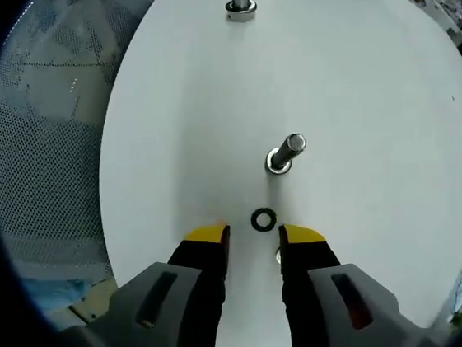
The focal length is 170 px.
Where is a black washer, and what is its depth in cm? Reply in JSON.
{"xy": [262, 218], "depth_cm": 13.1}
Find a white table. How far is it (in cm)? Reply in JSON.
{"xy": [366, 117], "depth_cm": 15.0}
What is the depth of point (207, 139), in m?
0.14
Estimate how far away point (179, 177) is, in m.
0.14
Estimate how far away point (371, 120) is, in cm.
14.9
